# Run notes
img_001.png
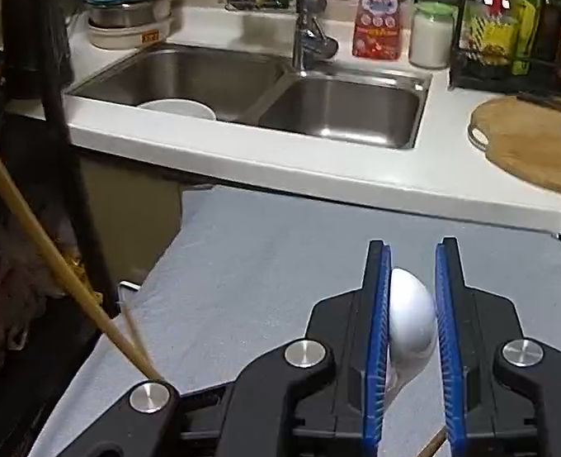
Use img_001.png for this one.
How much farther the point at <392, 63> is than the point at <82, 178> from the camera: 177mm.
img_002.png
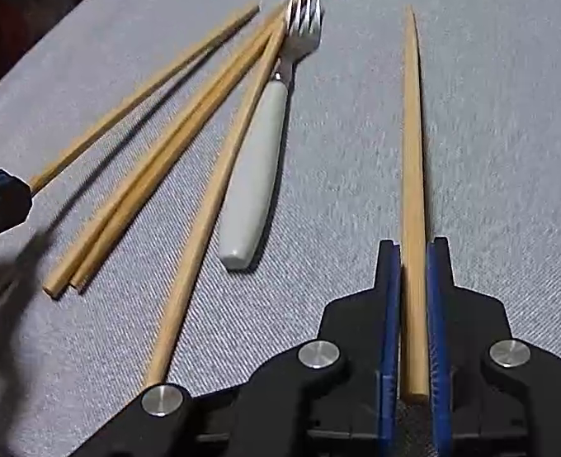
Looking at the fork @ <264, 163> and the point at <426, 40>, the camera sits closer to the fork @ <264, 163>.
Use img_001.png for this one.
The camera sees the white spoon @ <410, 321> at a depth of 113mm.
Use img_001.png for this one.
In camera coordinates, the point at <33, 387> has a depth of 841mm.
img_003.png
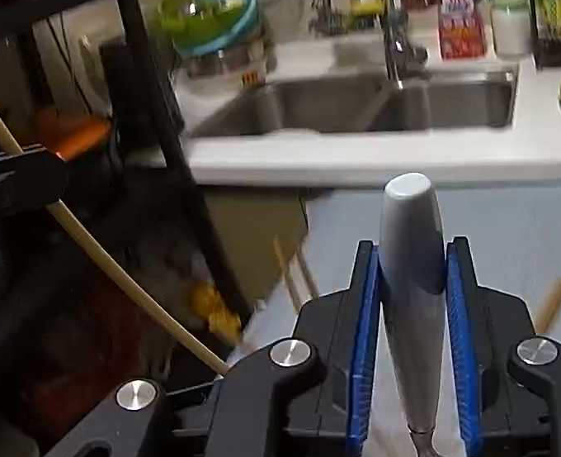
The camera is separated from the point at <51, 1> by 626mm.
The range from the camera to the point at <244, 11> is 1176mm.
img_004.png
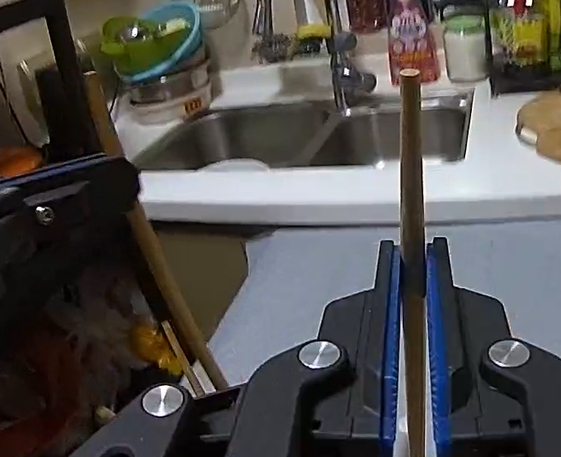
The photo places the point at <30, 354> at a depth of 768mm.
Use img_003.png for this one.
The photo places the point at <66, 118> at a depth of 843mm.
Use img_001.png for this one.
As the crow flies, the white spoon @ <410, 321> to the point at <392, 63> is 1051mm.
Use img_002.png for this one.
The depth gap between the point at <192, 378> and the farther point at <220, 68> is 108mm.
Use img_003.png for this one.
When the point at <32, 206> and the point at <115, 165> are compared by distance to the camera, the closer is the point at <32, 206>.
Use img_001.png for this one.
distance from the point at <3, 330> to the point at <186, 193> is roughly 465mm
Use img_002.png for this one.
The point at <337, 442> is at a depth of 73mm.
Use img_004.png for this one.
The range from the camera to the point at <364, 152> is 1064mm.
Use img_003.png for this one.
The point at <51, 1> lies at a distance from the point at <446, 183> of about 645mm.
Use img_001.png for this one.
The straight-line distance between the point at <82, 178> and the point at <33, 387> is 401mm.
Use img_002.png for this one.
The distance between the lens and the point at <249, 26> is 299mm.
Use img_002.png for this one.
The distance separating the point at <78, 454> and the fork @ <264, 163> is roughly 147mm.
